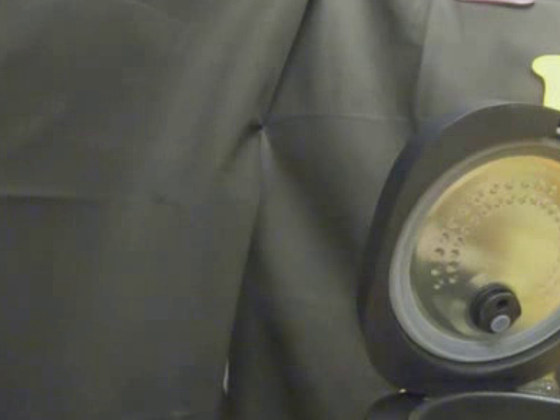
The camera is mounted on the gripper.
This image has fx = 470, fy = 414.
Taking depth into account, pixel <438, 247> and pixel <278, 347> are 23.9 inches apart.
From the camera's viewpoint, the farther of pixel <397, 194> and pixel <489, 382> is pixel <489, 382>.
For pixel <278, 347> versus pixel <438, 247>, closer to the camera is pixel <438, 247>.
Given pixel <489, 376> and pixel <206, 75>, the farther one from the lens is pixel <206, 75>.
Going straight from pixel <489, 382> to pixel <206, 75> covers 29.2 inches.
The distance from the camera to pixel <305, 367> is 32.7 inches.
